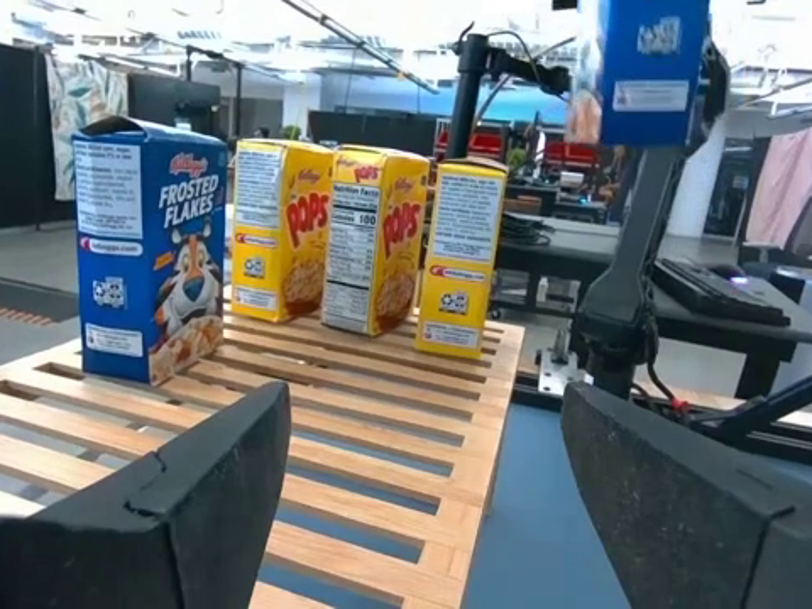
Does steering the gripper right carry it away from the blue cereal box located at (149, 175)? Yes or no?
Yes.

which way from the gripper is the yellow cereal box located at (462, 244) in the image, left or right?
Right.

